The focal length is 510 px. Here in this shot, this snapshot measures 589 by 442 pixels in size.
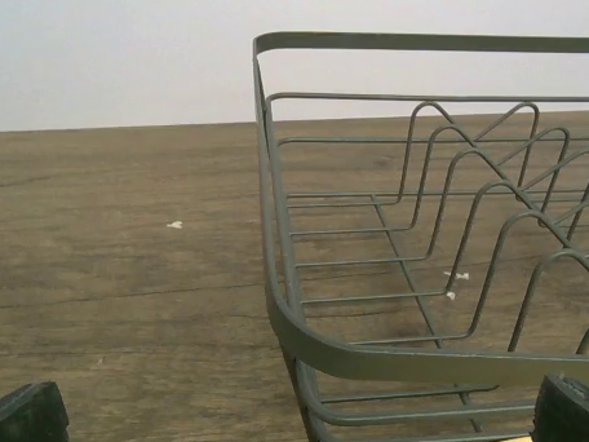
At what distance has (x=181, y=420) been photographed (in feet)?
0.72

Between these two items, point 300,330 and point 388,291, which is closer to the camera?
point 300,330

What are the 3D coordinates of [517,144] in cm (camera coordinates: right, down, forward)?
(20.3, -7.0, 46.0)

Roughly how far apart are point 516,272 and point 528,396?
0.10m

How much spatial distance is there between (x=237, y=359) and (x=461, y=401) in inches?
4.24

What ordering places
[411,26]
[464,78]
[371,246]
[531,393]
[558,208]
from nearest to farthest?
[531,393] < [371,246] < [558,208] < [411,26] < [464,78]

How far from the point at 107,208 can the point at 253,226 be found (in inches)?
4.13

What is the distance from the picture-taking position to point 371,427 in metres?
0.22

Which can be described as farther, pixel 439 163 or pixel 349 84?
pixel 349 84

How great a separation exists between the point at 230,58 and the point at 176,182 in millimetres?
134

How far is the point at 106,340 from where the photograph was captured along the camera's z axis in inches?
10.07

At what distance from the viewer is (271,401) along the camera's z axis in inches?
9.02

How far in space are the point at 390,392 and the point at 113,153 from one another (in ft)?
1.00

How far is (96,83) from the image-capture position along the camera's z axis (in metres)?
0.44

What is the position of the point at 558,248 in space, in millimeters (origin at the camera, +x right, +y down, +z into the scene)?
(174, 18, 330)

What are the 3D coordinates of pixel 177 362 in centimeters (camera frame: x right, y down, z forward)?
(-5.7, 6.9, 24.5)

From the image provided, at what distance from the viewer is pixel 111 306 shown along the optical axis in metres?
0.28

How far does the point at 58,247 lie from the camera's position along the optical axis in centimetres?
31.8

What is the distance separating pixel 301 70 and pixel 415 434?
34.1 centimetres

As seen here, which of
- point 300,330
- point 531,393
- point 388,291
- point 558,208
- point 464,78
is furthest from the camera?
point 464,78

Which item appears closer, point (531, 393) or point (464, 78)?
point (531, 393)

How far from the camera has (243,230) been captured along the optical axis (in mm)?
338

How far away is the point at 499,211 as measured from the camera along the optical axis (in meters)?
0.37
